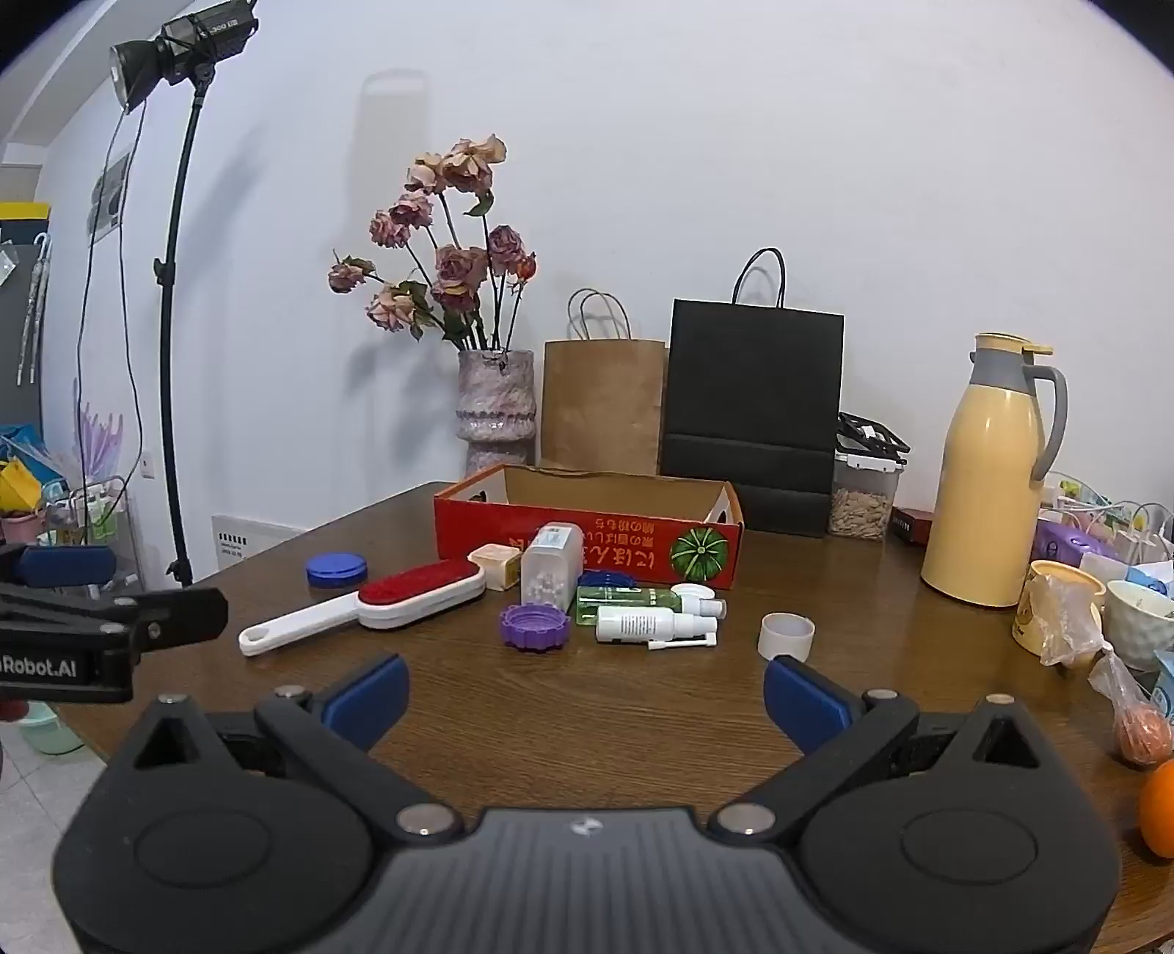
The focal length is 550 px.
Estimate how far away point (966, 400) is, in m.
0.517
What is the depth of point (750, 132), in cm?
71.1
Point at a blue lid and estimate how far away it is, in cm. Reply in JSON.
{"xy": [336, 568], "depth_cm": 51.0}
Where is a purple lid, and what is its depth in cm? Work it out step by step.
Location: (534, 627)
Endpoints: (500, 628), (569, 628)
Size in the image = 569 - 500 = 69 px
Real size ≈ 5.3 cm
Depth = focal length · real size / size in the image = 550 · 5.3 / 69 = 42.2 cm
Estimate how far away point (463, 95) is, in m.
0.803
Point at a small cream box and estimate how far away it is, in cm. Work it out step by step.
Location: (497, 564)
Endpoints: (491, 589), (496, 543)
Size in the image = √((496 - 491)² + (589 - 543)²) = 46 px
Real size ≈ 4.7 cm
Depth = focal length · real size / size in the image = 550 · 4.7 / 46 = 56.2 cm
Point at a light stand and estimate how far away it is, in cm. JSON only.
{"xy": [166, 366], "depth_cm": 74.2}
